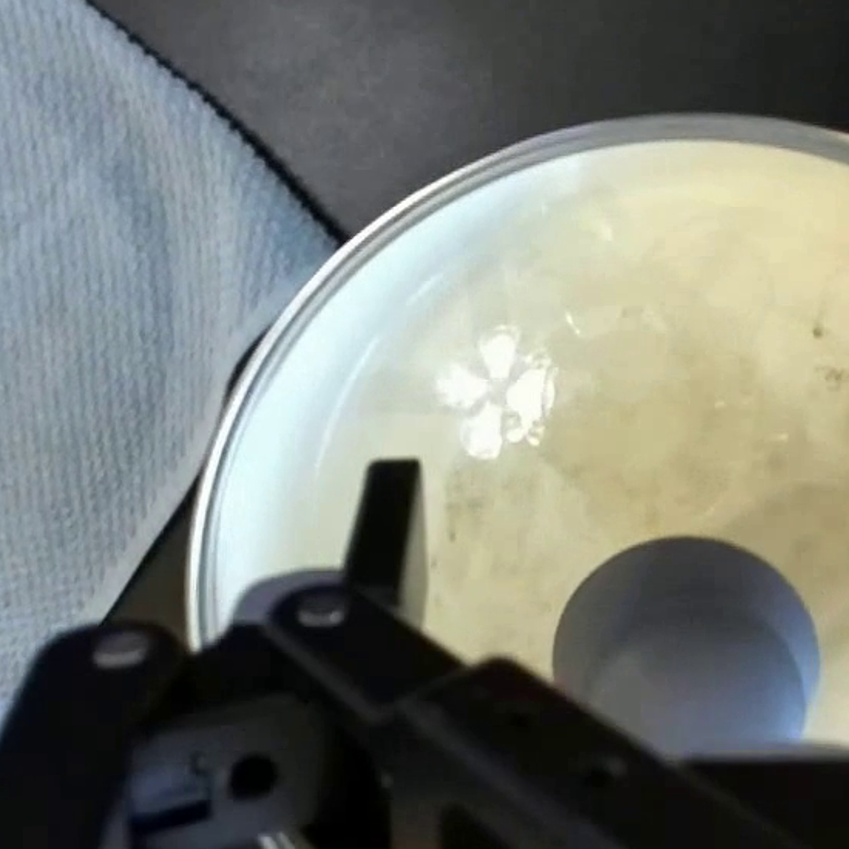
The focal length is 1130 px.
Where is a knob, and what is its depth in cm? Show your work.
Pixel: (687, 641)
Edge pixels: (553, 646), (818, 646)
Size in the image = 818 − 553 = 265 px
True size ≈ 6.3 cm
Distance = focal length × true size ÷ size in the image = 1130 × 6.3 ÷ 265 = 26.9 cm
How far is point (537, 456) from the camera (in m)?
0.374
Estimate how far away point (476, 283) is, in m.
0.360
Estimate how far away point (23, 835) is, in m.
0.085
